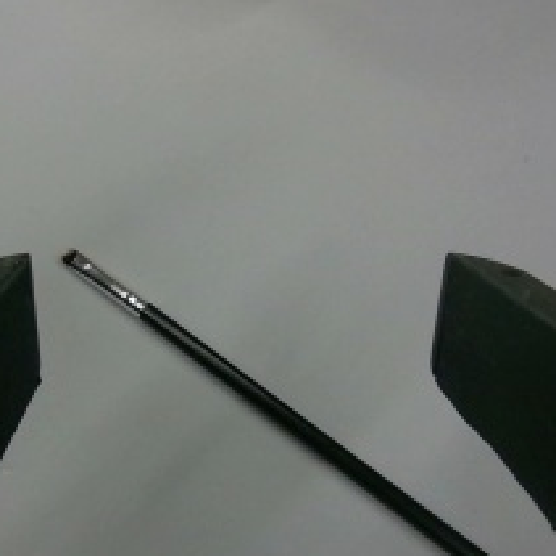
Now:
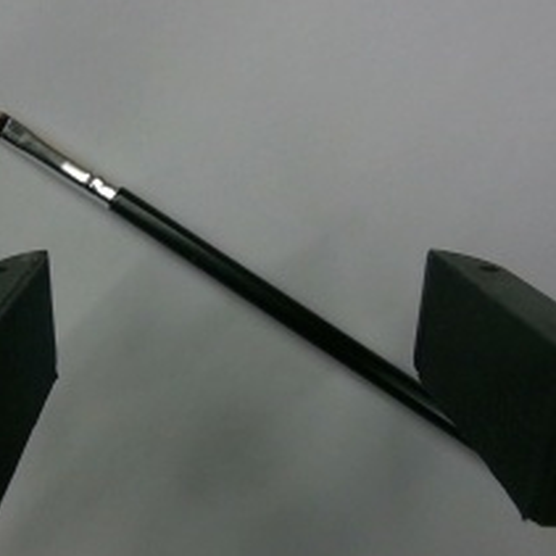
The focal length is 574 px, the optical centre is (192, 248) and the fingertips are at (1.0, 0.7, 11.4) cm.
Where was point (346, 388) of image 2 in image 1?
[334, 486]
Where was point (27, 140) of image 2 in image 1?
[88, 268]
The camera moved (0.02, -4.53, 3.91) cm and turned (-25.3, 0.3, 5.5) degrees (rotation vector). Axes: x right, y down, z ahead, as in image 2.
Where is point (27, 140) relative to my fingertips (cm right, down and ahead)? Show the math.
In image 1: (88, 268)
Lens distortion: small
Corrected for the turn = (88, 268) rotated by (25.3, -0.3, -5.5) degrees = (66, 13)
Parallax in y = 13 − 140 = -127 px
Pixels from centre = 13 − 248 = -235 px
Depth = (focal length × move down − pixels from centre × move ahead) ÷ parallax = (574 × (-4.53) − (-235) × 3.91) ÷ (-127) = (-2600.22 − (-918.85)) ÷ (-127) = -1681.37 ÷ (-127) = 13.2 cm
Right of the camera = (x − centre x) × depth ÷ focal length = (27 − 192) × 13.2 ÷ 574 = -3.8 cm
Down from the camera = (y − centre y) × depth ÷ focal length = (140 − 248) × 13.2 ÷ 574 = -2.5 cm
From the fingertips = (right, down, depth) − fingertips = (-3.8, -2.5, 13.2) − (1.0, 0.7, 11.4) = (-4.8, -3.2, 1.8) cm
Would closing now pinch that exact spot? no
